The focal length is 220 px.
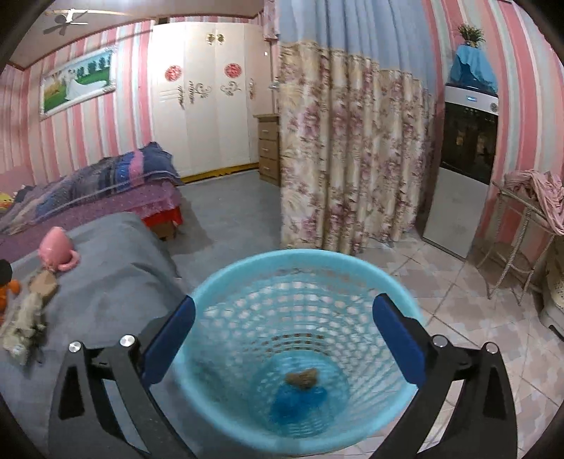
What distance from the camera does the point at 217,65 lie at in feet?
6.563

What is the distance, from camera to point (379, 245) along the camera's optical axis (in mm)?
1199

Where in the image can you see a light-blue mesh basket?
(247, 268)

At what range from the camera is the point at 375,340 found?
25.2 centimetres

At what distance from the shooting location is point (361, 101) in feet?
2.263

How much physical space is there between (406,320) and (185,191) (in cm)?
238.2

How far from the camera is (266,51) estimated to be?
2.205 meters

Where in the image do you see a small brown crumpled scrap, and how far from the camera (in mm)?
(301, 379), 316 mm

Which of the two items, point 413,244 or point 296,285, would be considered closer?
point 296,285

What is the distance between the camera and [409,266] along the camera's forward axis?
102.0 cm

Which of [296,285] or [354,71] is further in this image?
[354,71]

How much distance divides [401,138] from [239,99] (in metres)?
2.245

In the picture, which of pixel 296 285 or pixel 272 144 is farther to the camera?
pixel 272 144

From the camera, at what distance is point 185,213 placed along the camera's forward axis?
5.439ft

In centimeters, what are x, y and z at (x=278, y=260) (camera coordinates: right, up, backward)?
(-0.5, -3.9, -29.6)

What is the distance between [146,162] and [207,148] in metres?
1.502

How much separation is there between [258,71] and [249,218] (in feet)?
7.100

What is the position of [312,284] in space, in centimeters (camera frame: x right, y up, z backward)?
(4.4, -7.7, -31.1)

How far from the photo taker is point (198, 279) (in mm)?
988
